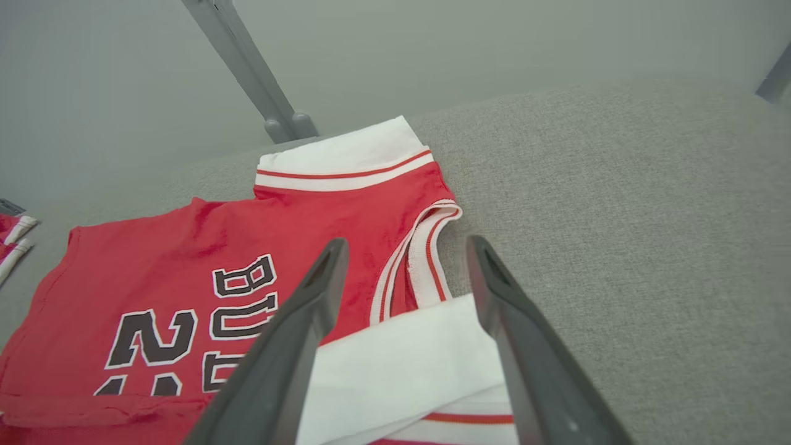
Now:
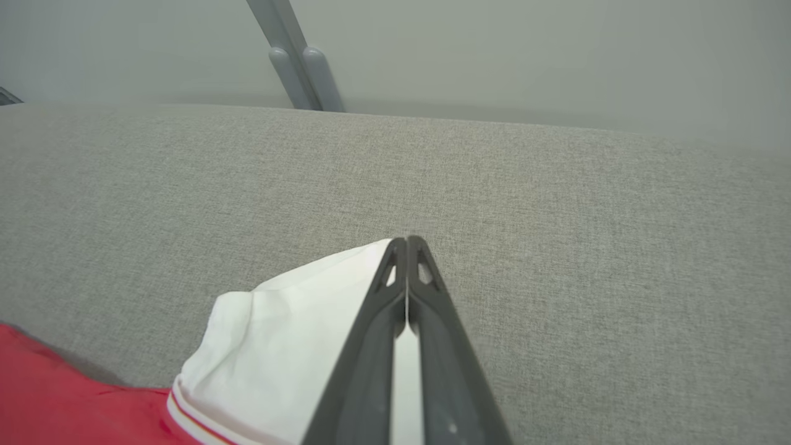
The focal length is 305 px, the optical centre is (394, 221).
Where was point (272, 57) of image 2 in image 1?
[267, 128]
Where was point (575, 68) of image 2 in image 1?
[504, 75]
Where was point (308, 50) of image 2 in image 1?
[295, 116]
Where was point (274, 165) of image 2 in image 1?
hidden
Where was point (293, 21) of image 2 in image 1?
[279, 94]
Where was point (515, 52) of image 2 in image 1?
[454, 75]
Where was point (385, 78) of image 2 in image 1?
[360, 122]
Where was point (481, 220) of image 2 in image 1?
[444, 153]
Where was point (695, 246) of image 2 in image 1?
[597, 128]
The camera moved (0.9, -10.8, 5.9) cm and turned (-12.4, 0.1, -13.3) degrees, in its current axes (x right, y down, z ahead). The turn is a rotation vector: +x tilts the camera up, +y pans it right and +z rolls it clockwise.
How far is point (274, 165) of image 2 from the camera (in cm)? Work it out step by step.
In image 1: hidden, so can't triangulate
Depth ≈ 24.5 cm
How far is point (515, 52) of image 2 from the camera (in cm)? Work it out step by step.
In image 1: (454, 75)
Lens distortion: small
Corrected for the turn = (454, 75) rotated by (12.4, -0.1, 13.3) degrees = (506, 5)
Shift in y = 5 − 52 = -47 px
Pixels from centre = 5 − 221 = -216 px
Depth = (focal length × move down − pixels from centre × move ahead) / shift = (305 × (-10.8) − (-216) × 5.9) / (-47) = (-3294 − (-1274.4)) / (-47) = -2019.6 / (-47) = 43.0 cm
